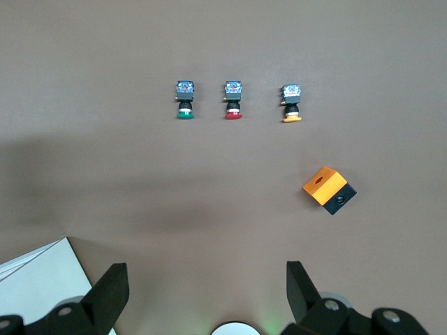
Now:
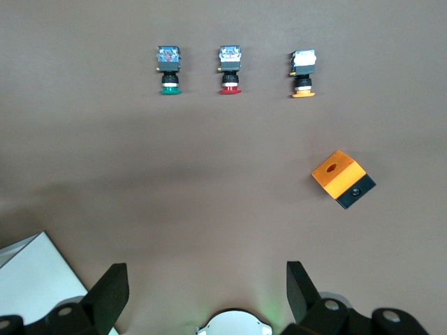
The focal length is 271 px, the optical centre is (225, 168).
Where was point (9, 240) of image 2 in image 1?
[34, 245]
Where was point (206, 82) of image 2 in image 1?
[214, 109]
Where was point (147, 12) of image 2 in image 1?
[170, 56]
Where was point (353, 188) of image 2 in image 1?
[337, 195]
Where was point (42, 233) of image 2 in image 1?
[64, 239]
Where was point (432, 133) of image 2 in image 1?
[403, 153]
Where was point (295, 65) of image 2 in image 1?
[285, 96]
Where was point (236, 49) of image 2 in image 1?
[238, 84]
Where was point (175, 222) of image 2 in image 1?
[183, 230]
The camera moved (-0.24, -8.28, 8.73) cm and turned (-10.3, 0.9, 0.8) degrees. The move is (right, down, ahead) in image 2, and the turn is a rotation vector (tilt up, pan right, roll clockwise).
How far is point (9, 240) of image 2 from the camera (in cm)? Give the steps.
Match in image 1: (34, 245)
Lens distortion: small
With the camera's turn undone = (34, 245) rotated by (10.3, -0.9, -0.8) degrees = (35, 198)
Parallax in y = 198 − 240 = -42 px
Pixels from centre = 198 − 168 = 30 px
Depth = (focal length × move down − pixels from centre × move ahead) ÷ parallax = (271 × (-8.28) − 30 × 8.73) ÷ (-42) = (-2243.88 − 261.9) ÷ (-42) = -2505.78 ÷ (-42) = 59.7 cm
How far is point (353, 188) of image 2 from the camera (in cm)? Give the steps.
Match in image 1: (337, 195)
Lens distortion: small
With the camera's turn undone = (337, 195) rotated by (10.3, -0.9, -0.8) degrees = (332, 145)
Parallax in y = 145 − 188 = -43 px
Pixels from centre = 145 − 168 = -23 px
Depth = (focal length × move down − pixels from centre × move ahead) ÷ parallax = (271 × (-8.28) − (-23) × 8.73) ÷ (-43) = (-2243.88 − (-200.79)) ÷ (-43) = -2043.09 ÷ (-43) = 47.5 cm
